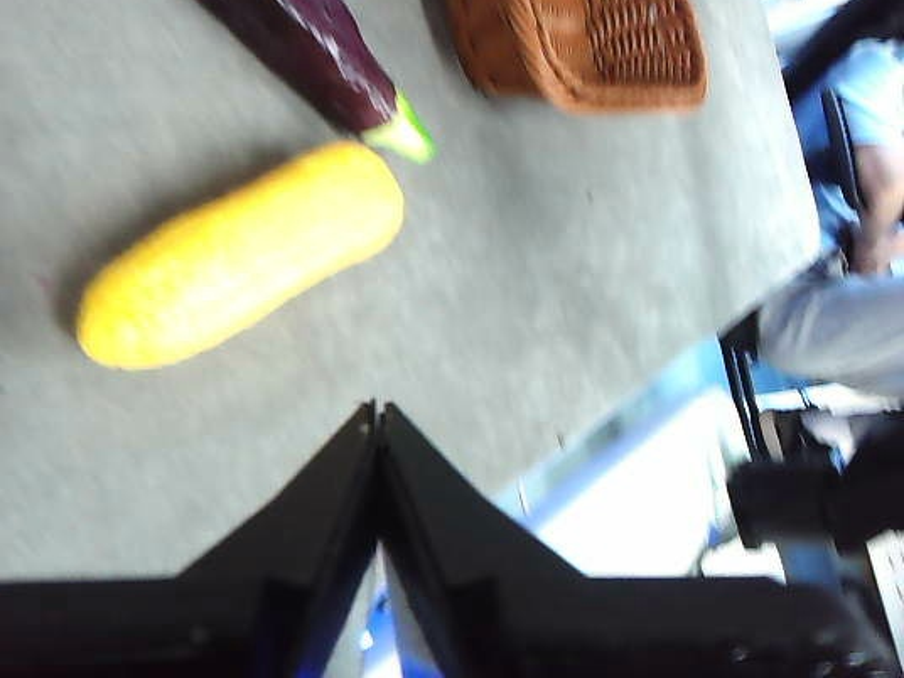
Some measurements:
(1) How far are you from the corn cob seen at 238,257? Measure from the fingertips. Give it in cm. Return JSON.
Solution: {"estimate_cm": 12.0}
